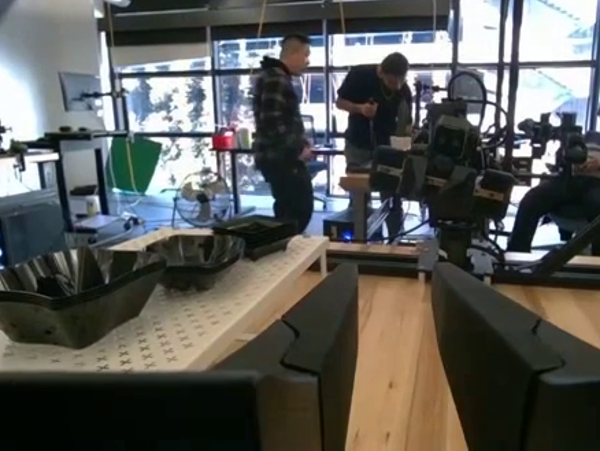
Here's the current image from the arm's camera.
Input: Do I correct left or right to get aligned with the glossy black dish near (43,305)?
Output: left
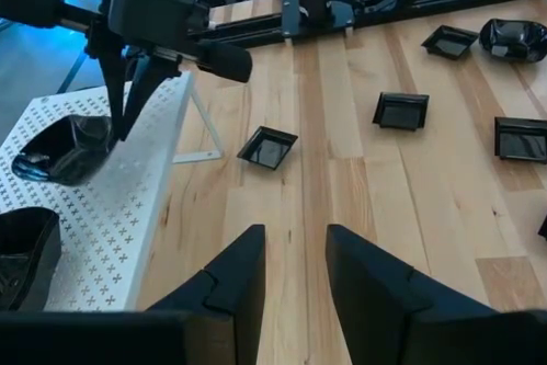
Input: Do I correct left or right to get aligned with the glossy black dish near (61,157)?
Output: left
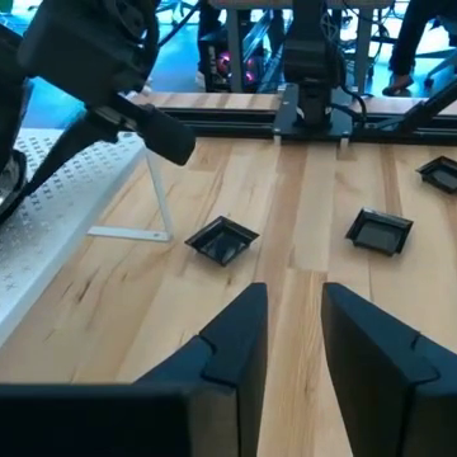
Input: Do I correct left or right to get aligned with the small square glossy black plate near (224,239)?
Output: left
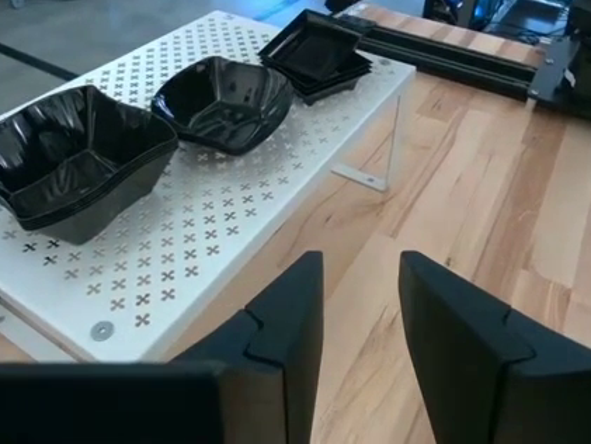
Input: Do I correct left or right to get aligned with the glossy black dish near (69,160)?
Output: left
